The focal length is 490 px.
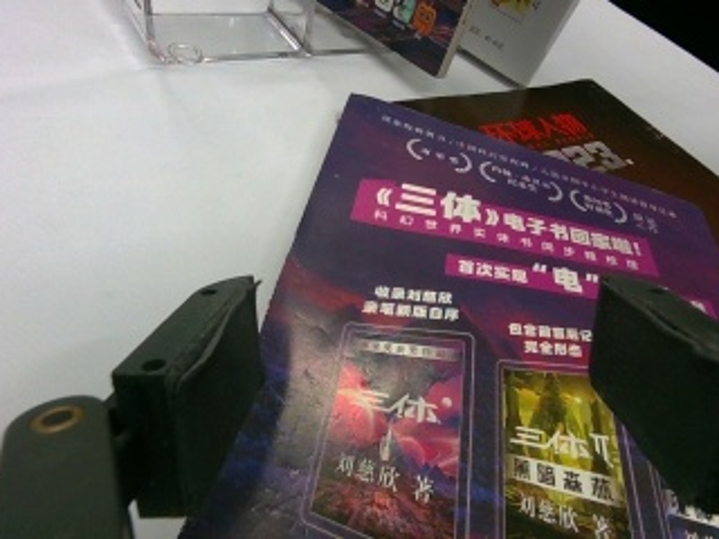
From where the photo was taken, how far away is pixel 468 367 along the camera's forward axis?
0.489ft

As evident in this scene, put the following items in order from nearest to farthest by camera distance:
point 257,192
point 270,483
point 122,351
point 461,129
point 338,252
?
point 270,483, point 122,351, point 338,252, point 257,192, point 461,129

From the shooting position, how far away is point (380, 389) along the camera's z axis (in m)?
0.139

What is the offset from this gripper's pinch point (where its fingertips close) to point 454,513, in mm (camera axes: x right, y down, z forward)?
(8, 54, 9)

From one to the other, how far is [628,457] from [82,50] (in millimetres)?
273

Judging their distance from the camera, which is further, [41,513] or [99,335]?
[99,335]

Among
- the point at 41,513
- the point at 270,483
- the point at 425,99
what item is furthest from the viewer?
the point at 425,99

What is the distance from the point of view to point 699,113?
35.2 centimetres

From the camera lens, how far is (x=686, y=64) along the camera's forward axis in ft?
1.374

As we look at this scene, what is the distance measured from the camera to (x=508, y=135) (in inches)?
10.08

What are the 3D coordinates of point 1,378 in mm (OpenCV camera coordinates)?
(-91, 28, 128)

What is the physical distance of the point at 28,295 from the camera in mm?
145

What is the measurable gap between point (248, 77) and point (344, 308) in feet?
0.495

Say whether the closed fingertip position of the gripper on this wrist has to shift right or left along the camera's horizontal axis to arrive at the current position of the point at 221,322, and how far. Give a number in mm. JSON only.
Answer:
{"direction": "left", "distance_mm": 39}

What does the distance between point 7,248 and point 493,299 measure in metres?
0.155

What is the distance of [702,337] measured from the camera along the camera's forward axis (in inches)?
2.79

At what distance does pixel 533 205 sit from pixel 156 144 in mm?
158

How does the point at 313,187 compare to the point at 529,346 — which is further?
the point at 313,187

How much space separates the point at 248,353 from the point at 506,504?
8.1cm

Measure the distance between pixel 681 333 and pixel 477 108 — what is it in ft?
0.718

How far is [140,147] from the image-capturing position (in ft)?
0.642

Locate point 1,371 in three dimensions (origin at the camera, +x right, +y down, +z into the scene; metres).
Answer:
(-0.091, 0.026, 0.130)

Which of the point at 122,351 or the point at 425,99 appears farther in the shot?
the point at 425,99

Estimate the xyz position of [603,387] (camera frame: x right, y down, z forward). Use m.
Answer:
(0.049, 0.024, 0.095)

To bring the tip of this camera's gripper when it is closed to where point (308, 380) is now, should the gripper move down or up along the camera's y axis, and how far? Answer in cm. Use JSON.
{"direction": "down", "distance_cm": 2.3}

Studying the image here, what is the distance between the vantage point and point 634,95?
0.343 m

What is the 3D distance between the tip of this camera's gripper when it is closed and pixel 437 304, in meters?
0.050
